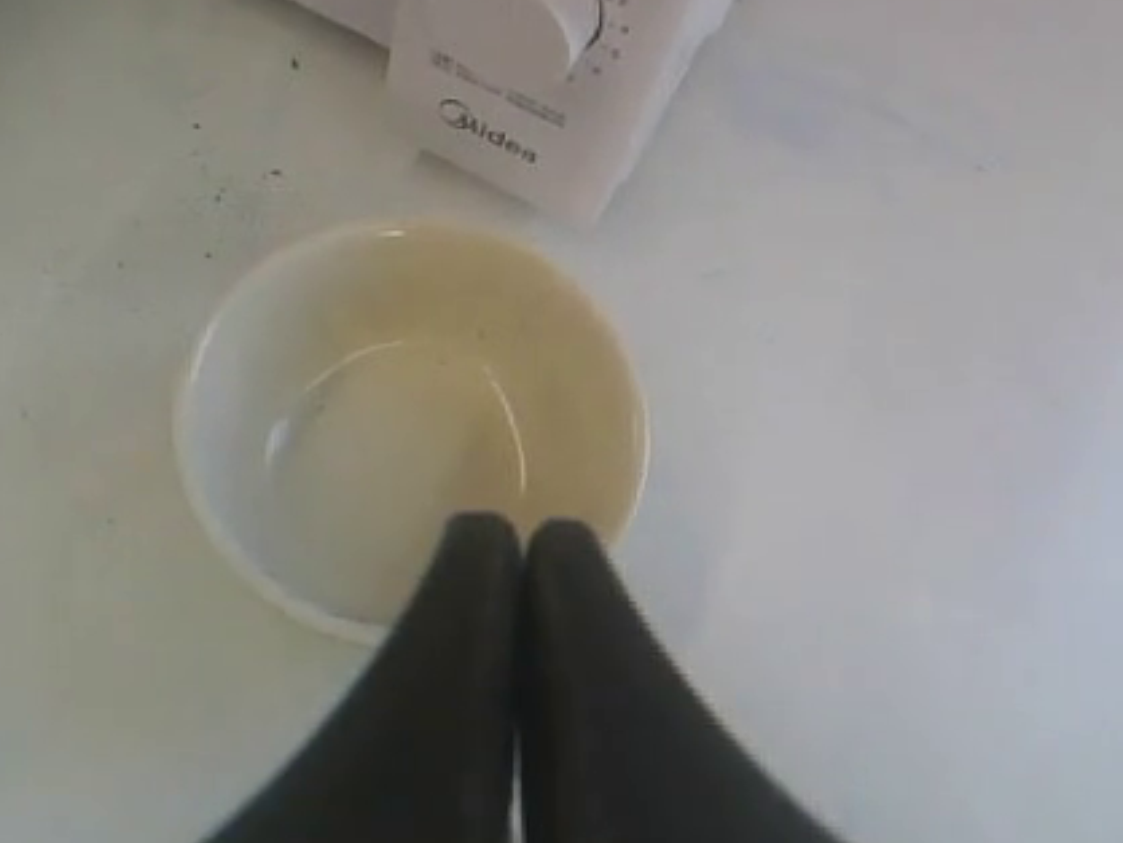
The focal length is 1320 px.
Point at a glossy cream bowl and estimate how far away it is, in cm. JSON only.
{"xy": [396, 377], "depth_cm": 41.4}
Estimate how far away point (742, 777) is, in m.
0.08
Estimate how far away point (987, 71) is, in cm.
53.7
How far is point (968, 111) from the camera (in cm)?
52.3
